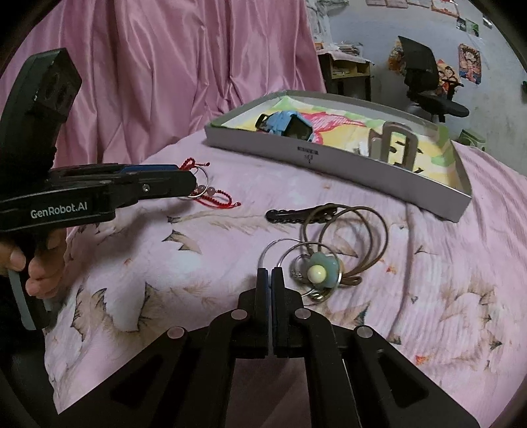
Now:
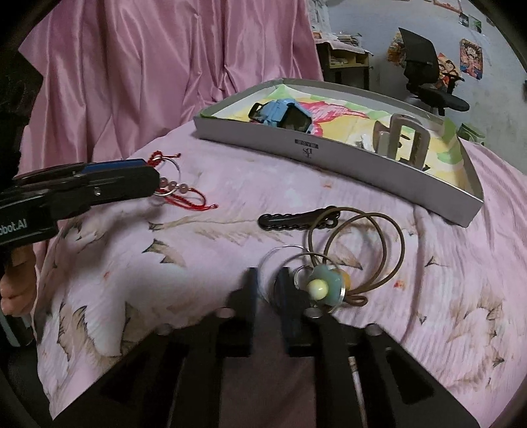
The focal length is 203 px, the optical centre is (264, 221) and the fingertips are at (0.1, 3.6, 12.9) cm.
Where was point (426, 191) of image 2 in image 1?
[416, 189]
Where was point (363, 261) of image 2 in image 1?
[357, 250]
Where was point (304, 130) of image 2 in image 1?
[306, 139]
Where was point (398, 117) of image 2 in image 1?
[389, 124]
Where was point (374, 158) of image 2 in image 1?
[369, 162]
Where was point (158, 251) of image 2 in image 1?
[176, 240]
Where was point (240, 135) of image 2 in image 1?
[248, 143]
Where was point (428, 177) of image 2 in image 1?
[418, 177]
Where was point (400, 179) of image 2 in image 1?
[393, 180]
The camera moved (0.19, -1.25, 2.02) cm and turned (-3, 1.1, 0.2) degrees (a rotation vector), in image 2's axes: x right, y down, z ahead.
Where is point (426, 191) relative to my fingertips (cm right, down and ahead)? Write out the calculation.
Match in image 1: (416, 189)
Lens distortion: too large to triangulate
Depth ~ 13.0 cm
Right of the camera ~ 13.7 cm
Down from the camera ~ -2.6 cm
From the fingertips = (right, down, depth) - fingertips = (13.7, -2.6, 13.0) - (0.1, 3.6, 12.9) = (13.6, -6.2, 0.1) cm
If I closed now, would that point be between the fingertips? no
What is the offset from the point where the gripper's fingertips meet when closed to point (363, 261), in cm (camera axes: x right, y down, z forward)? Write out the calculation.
Match in image 1: (357, 250)
Lens distortion: too large to triangulate
Depth ~ 11.8 cm
Right of the camera ~ 6.3 cm
Down from the camera ~ 2.6 cm
From the fingertips = (right, down, depth) - fingertips = (6.3, 2.6, 11.8) - (0.1, 3.6, 12.9) = (6.2, -1.0, -1.1) cm
If I closed now, would that point be between the fingertips? no
